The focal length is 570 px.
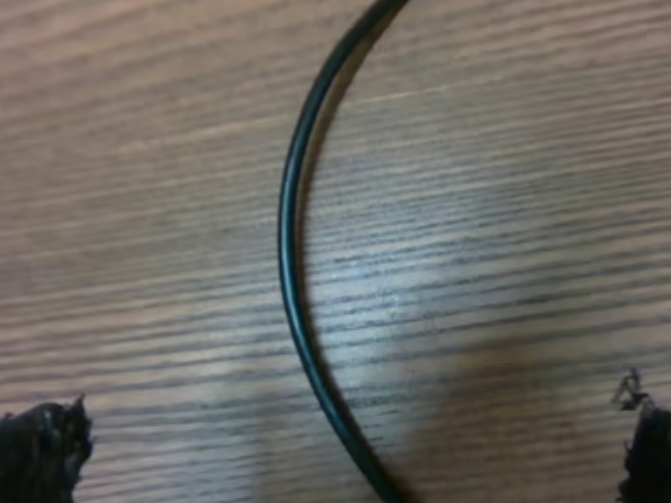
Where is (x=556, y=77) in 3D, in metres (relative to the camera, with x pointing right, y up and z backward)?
(0.068, 0.053, -0.168)

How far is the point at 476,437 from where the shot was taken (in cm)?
15.3

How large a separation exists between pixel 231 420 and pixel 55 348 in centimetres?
6.0

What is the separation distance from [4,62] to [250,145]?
9.8 centimetres

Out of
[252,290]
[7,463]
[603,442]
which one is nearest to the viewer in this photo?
[7,463]

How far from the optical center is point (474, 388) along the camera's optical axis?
0.155 meters

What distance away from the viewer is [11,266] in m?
0.186

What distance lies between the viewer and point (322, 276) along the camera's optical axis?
16.8 centimetres

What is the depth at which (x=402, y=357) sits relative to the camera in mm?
160

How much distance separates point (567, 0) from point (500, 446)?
0.446 ft

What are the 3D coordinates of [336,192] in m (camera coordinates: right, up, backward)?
(0.000, 0.018, -0.172)

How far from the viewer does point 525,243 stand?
6.31 inches

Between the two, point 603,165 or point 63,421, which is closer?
point 63,421

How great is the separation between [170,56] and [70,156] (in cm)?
4.7

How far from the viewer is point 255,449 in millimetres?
162

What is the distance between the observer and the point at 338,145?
0.574 ft

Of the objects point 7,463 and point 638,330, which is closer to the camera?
point 7,463

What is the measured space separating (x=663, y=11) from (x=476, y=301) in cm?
10.7

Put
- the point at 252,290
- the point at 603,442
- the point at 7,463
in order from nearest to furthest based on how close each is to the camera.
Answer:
the point at 7,463, the point at 603,442, the point at 252,290

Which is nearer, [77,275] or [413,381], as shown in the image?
[413,381]

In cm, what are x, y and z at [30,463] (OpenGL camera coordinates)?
(-4.3, -3.0, -8.2)

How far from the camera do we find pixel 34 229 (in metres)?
0.187

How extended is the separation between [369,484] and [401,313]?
4.7 cm
